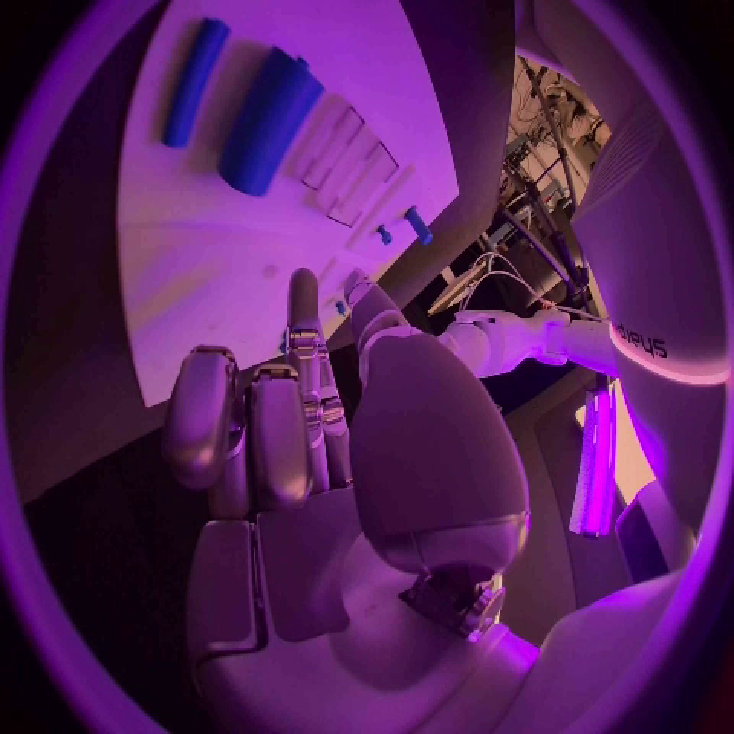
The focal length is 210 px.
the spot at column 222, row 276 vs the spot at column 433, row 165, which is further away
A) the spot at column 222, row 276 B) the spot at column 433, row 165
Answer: B
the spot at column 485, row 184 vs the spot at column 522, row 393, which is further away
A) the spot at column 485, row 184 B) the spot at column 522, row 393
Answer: B
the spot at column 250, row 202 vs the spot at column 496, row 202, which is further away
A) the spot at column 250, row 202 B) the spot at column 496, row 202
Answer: B
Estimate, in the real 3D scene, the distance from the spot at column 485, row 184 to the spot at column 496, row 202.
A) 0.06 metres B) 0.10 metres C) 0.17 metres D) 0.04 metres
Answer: C
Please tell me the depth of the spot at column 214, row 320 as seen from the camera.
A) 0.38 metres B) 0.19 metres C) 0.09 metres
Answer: B
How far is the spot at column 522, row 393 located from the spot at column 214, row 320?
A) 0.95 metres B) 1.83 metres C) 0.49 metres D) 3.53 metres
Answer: D
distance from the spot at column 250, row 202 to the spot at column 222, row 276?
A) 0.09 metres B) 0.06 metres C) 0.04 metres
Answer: B
